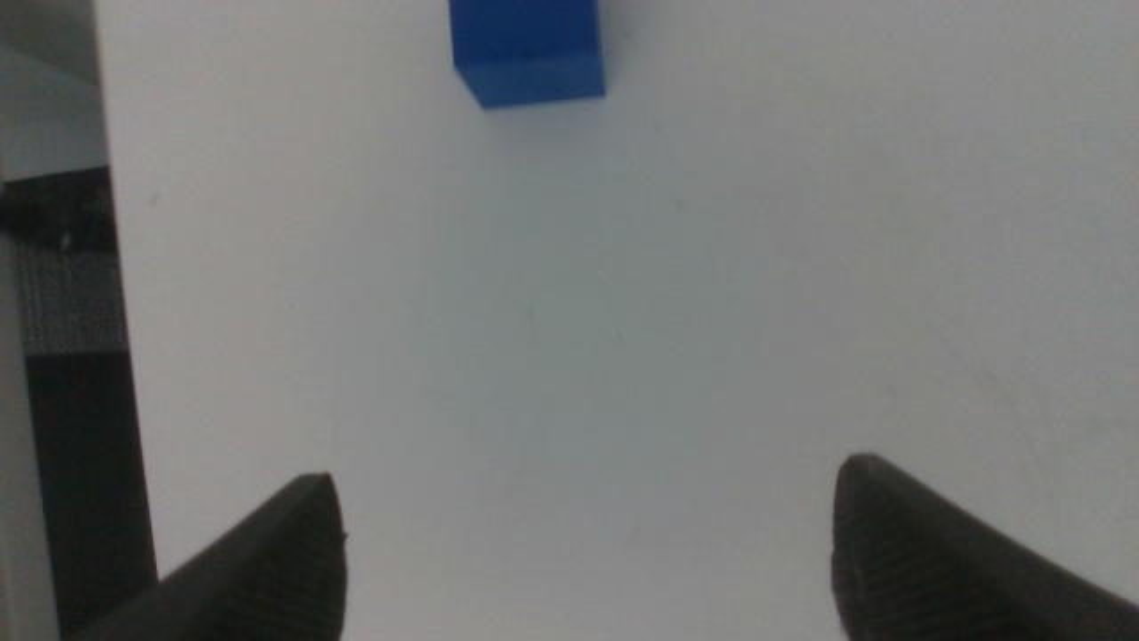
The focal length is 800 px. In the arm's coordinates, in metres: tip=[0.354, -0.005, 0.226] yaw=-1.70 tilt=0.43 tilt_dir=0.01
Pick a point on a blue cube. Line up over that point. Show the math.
Blue cube: pixel (527, 50)
Spot straight below the gripper: (617, 429)
Error right in the picture ~ -0.024 m
Error up in the picture ~ 0.134 m
Picture right, in the arm's axes = (cos(yaw), sin(yaw)) = (cos(-1.70), sin(-1.70)) = (-0.129, -0.992)
Picture up, in the arm's axes = (-sin(yaw), cos(yaw)) = (0.992, -0.129)
Move = error right * picture right + error up * picture up = -0.024 * (-0.129, -0.992) + 0.134 * (0.992, -0.129) = (0.136, 0.007) m
Target = tip + move = (0.354, -0.005) + (0.136, 0.007) = (0.490, 0.002) m
Length of the move = sqrt(0.136**2 + 0.007**2) = 0.136 m
Lined up to begin with (within 0.02 m)? 0.136 >= 0.02, so no
